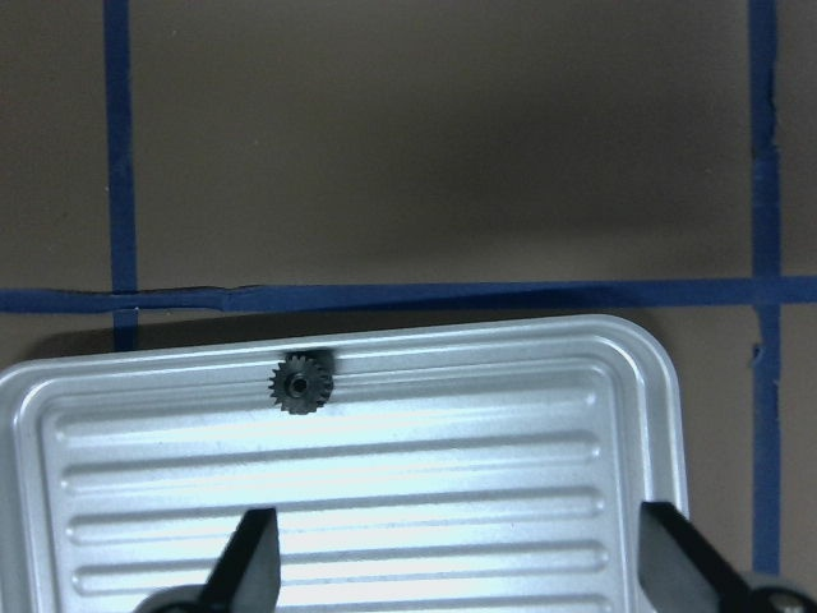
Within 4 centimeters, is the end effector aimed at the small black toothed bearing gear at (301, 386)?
no

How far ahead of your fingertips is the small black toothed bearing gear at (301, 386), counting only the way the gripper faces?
around 2.4 inches

